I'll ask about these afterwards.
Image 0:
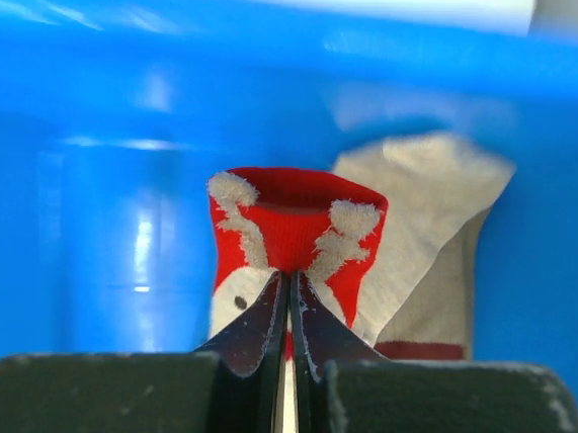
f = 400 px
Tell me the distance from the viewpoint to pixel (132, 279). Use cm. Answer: 24.9 cm
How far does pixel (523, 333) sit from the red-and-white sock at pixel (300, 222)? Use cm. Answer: 15.6 cm
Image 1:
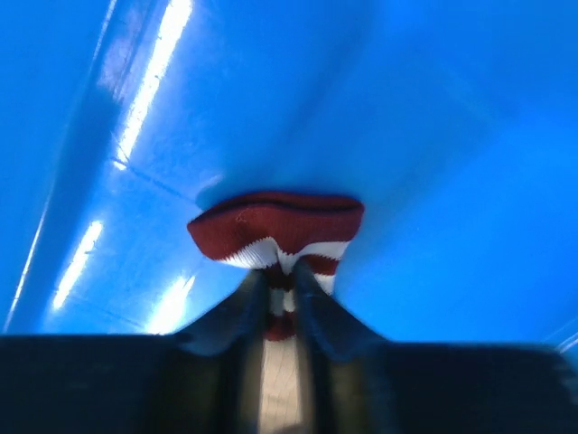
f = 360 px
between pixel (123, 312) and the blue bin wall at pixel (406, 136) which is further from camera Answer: pixel (123, 312)
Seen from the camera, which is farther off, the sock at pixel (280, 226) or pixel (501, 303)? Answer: pixel (501, 303)
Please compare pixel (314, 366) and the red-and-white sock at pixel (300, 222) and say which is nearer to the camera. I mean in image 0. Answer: pixel (314, 366)
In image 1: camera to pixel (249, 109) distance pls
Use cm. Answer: 12.1 cm
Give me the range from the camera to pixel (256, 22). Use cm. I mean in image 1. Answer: 10.8 cm
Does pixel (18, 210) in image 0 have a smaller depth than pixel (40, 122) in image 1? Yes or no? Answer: no
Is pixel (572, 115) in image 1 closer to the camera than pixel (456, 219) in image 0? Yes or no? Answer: yes
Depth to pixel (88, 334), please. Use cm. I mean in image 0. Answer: 25.0 cm
